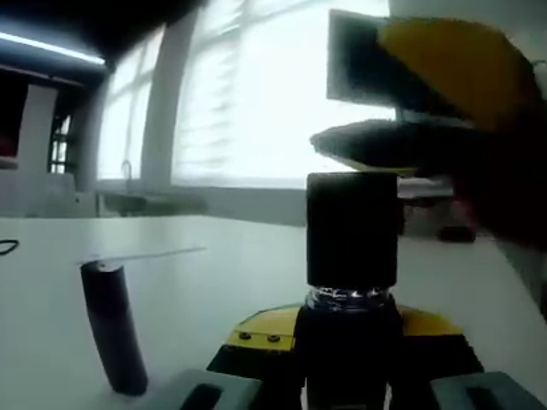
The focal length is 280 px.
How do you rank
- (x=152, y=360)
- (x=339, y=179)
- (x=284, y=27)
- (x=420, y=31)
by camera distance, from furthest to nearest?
1. (x=284, y=27)
2. (x=152, y=360)
3. (x=339, y=179)
4. (x=420, y=31)

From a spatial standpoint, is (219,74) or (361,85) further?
(219,74)

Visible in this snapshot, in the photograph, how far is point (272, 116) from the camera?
1541 millimetres

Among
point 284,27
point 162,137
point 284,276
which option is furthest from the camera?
point 162,137

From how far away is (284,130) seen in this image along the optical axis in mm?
1493

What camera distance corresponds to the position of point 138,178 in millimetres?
2553

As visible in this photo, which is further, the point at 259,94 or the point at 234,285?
the point at 259,94

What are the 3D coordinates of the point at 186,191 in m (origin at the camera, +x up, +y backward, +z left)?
(0.092, -2.042, 0.655)

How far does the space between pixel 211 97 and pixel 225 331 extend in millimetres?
1879

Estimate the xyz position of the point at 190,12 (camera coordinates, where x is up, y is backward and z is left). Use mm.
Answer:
(1764, -2143, 897)

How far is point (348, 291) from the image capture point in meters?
0.091

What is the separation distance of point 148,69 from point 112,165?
3.975 ft

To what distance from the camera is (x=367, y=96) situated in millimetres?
921

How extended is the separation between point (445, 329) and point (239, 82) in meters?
1.850

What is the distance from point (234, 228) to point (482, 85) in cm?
76.3

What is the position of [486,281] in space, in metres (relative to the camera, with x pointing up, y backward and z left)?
(-0.126, -0.329, -0.318)

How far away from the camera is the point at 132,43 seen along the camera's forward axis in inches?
112.69

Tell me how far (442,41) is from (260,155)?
1566 mm

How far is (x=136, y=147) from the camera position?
260.6cm

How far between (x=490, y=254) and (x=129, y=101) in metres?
3.412

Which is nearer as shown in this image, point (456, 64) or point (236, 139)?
point (456, 64)

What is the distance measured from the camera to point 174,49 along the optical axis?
224.6 cm

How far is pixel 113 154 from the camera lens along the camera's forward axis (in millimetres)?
3020
